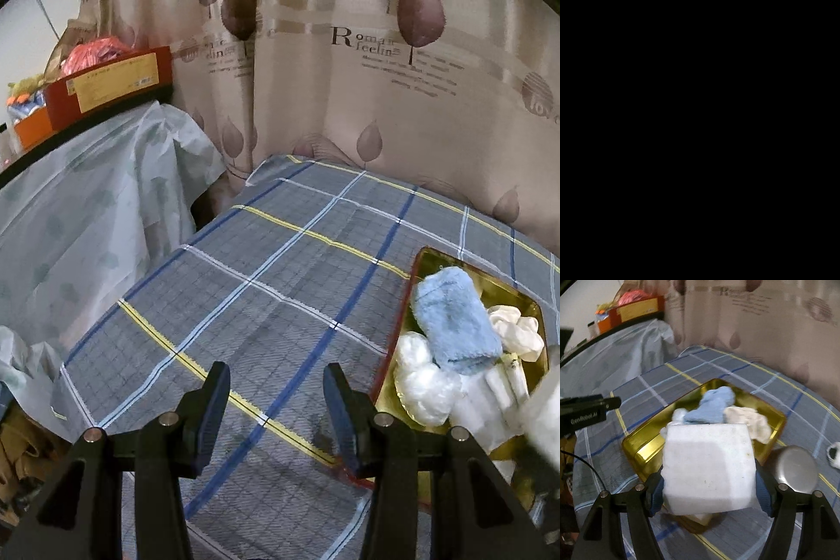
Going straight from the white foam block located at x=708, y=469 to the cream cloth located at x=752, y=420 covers 4.7 inches.
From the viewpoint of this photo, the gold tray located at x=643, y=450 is 8.7 inches away.
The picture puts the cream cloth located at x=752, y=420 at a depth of 7.1 inches.
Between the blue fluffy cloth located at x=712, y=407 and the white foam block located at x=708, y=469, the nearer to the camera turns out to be the white foam block.
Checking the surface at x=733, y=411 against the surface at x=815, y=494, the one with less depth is the surface at x=815, y=494.
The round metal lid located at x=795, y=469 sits 5.6 inches from the camera.
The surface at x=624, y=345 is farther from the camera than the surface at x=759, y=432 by 15.6 inches.
